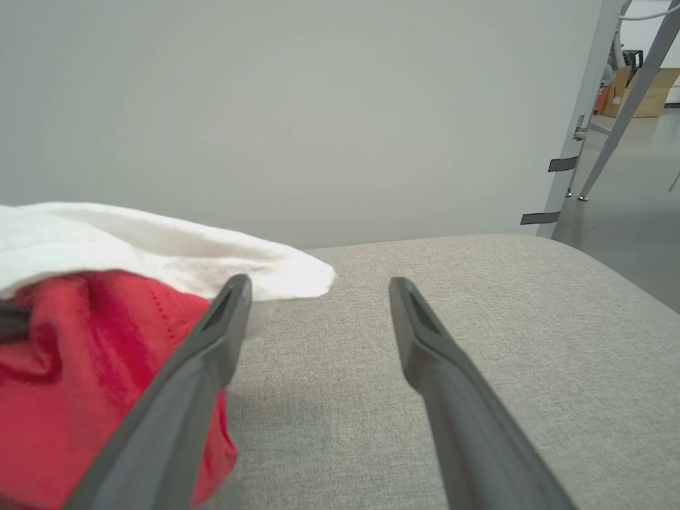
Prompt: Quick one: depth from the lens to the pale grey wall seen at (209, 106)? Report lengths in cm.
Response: 46.8 centimetres

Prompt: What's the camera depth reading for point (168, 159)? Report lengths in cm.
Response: 50.1 centimetres

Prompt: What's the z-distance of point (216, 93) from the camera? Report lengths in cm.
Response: 46.0 centimetres

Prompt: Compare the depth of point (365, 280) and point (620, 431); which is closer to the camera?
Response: point (620, 431)

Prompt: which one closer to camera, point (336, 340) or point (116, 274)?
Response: point (116, 274)

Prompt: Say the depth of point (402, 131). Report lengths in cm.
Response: 51.3 centimetres

